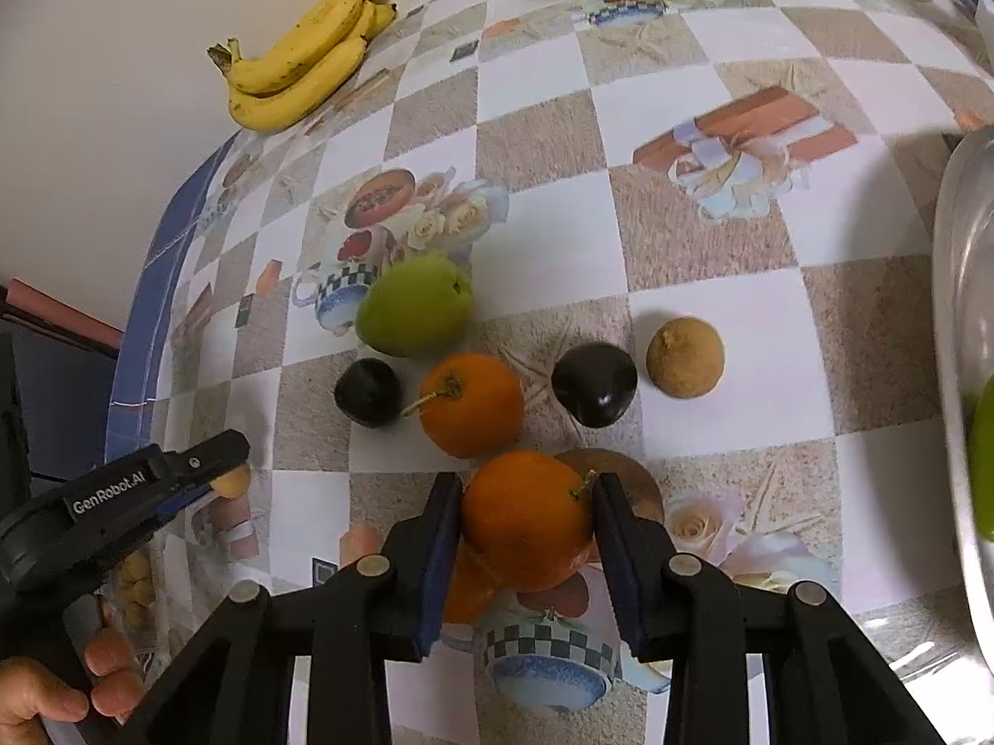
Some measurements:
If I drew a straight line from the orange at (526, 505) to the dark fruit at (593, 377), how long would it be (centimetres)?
4.5
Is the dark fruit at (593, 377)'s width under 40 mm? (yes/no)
Yes
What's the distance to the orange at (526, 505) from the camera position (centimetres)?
10.6
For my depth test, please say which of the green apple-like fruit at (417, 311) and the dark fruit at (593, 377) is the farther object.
green apple-like fruit
